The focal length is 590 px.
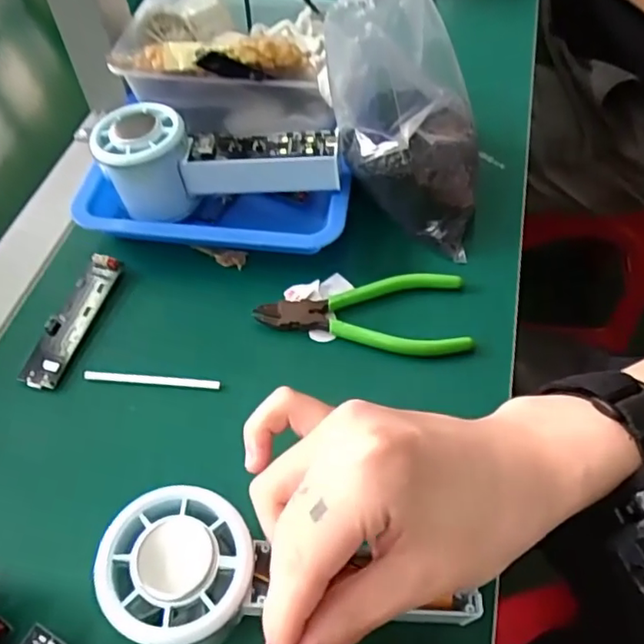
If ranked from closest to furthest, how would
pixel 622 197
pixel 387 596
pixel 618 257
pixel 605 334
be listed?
pixel 387 596, pixel 622 197, pixel 618 257, pixel 605 334

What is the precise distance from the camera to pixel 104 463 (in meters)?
0.313

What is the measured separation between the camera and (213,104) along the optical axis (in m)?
0.421

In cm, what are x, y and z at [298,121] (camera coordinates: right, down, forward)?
(-1.7, -14.2, 41.9)

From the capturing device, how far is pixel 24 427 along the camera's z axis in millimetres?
321

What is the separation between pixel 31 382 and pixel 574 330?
3.109 feet

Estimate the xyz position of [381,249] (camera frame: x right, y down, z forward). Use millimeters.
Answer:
(39, -47, 383)

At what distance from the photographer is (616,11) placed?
0.610 meters

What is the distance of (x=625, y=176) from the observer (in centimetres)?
70.7

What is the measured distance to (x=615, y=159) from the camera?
2.280 ft

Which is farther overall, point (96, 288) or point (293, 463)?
point (96, 288)

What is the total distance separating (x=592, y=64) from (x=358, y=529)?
677mm

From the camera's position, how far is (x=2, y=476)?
1.008ft

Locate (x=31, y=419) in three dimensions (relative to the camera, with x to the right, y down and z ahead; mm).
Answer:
(-158, 53, 323)

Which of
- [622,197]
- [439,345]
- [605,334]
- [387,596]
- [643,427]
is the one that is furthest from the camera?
[605,334]

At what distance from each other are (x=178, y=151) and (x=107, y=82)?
0.130m

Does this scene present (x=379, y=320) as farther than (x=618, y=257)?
No

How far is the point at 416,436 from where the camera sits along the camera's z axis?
207 millimetres

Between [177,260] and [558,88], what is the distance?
0.506 m

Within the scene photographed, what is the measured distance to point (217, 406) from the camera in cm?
32.8

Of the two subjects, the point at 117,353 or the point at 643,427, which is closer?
the point at 643,427

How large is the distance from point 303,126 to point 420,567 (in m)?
0.316

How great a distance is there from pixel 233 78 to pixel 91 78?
0.436 feet
